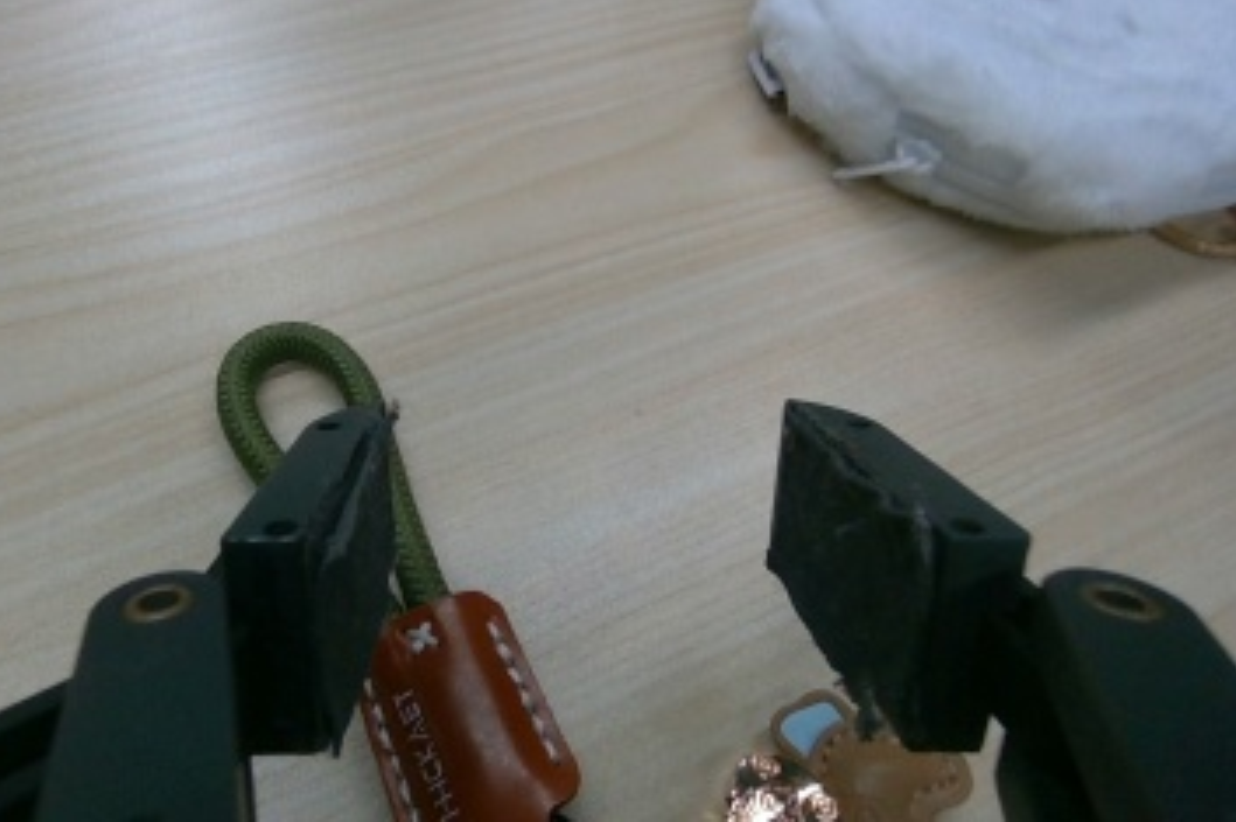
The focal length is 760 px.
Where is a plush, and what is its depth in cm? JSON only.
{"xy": [1048, 103], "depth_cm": 16.5}
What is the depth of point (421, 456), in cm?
14.2
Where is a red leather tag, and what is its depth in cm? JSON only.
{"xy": [477, 760], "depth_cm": 10.2}
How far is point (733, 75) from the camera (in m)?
0.213
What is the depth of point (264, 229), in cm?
16.9
